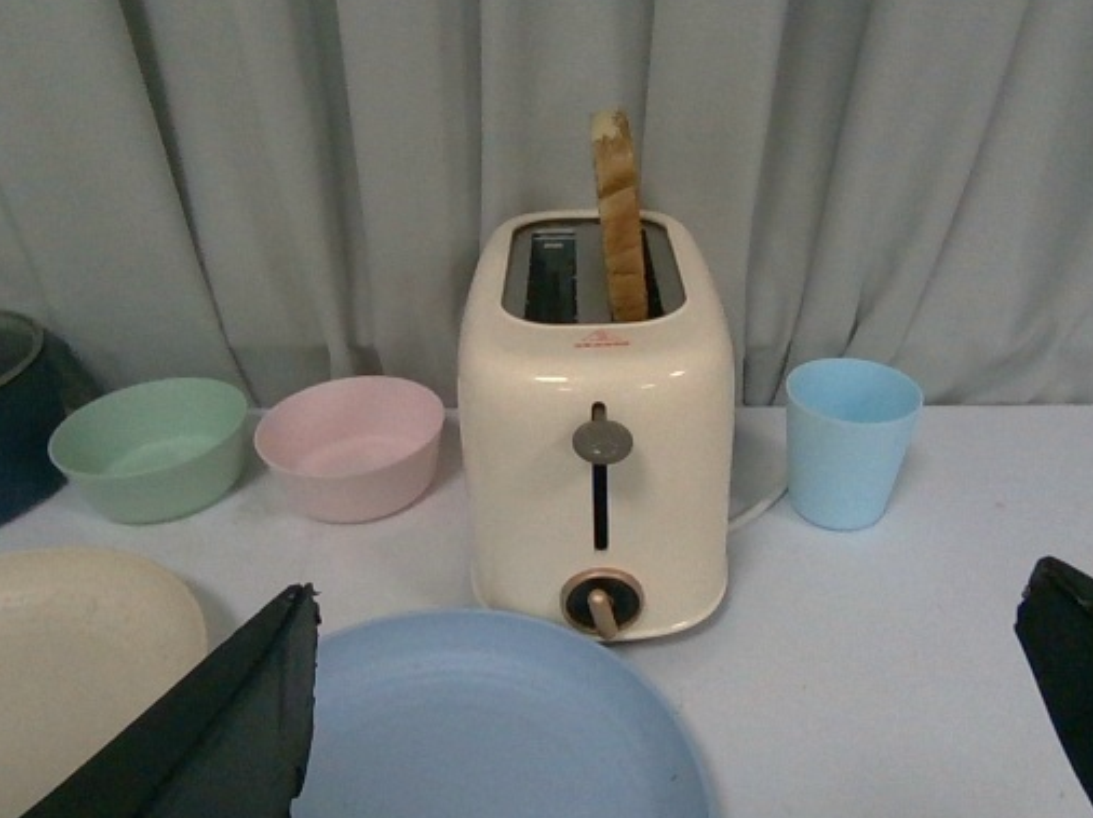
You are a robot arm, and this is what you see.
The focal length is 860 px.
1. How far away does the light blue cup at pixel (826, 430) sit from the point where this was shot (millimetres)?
475 millimetres
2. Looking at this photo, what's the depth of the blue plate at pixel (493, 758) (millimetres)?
375 millimetres
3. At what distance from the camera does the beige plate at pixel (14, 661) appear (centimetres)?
42.9 centimetres
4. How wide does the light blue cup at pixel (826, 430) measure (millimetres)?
66 millimetres
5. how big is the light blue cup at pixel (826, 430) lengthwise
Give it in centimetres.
10.3 centimetres
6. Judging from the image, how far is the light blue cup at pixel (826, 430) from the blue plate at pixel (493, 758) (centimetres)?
24.6 centimetres
